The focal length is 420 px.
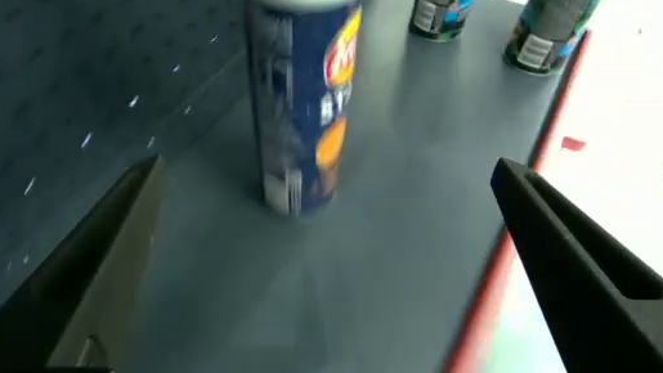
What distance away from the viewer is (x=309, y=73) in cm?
24.3

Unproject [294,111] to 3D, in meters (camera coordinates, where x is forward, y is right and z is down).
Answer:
(0.263, -0.024, -0.047)

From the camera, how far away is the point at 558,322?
9.9 cm

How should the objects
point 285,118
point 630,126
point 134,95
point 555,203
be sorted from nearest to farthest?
point 555,203 < point 285,118 < point 134,95 < point 630,126

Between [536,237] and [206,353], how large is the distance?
0.258 metres

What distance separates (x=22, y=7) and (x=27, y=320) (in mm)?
239

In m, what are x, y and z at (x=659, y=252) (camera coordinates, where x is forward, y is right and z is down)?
(0.381, 0.279, 0.057)

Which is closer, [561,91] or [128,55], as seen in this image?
[128,55]

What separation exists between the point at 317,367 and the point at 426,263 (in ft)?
0.394

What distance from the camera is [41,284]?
7.4cm

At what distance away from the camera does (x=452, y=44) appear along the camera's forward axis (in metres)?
0.535

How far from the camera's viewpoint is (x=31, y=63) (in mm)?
244

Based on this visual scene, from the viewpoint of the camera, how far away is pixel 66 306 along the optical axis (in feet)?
0.231

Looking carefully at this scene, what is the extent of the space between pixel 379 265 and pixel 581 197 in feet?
0.683

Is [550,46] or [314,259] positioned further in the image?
[550,46]

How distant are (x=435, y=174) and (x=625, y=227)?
16.9cm

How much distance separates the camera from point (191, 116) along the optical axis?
399 millimetres

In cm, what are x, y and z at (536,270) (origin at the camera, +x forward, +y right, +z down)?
(10.8, 5.0, 2.1)

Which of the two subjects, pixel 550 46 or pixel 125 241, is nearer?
pixel 125 241

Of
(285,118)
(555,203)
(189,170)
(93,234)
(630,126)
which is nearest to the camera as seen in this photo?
(93,234)

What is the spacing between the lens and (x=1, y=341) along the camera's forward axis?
6.3 centimetres

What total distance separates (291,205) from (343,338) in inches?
4.40

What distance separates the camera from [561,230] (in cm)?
9.8
